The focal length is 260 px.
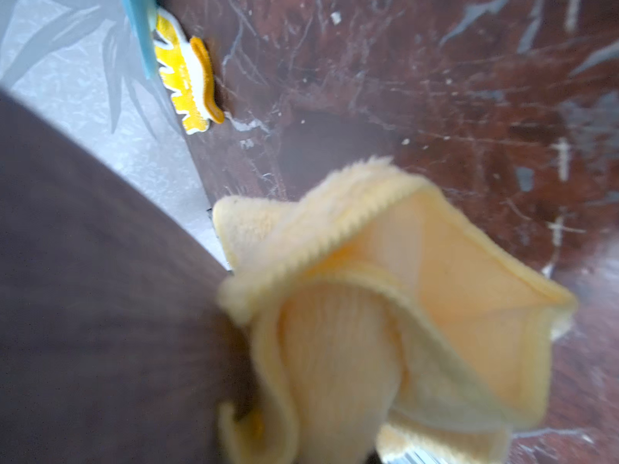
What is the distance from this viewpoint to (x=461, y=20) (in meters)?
0.086

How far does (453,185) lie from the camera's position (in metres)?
0.112

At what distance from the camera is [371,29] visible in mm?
114

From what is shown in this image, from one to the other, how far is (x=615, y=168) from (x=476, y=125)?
0.132 ft

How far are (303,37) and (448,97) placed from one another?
0.095 meters

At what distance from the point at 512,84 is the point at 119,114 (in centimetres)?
64.2

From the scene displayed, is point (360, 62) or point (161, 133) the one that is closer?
point (360, 62)

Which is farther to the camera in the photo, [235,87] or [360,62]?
[235,87]

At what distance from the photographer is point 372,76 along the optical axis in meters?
0.123

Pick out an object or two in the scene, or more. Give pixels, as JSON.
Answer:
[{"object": "yellow cloth", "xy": [398, 301]}]

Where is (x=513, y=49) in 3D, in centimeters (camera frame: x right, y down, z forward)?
(6.3, -5.3, 7.8)

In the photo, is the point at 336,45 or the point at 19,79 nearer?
the point at 336,45

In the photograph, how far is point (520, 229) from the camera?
0.097 m

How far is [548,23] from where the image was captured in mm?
70

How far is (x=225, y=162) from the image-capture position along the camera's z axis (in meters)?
0.375

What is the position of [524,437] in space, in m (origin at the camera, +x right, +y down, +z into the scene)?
(0.117, 0.104, 0.136)

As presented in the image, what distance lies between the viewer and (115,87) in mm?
505

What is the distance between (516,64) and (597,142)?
3.2 cm
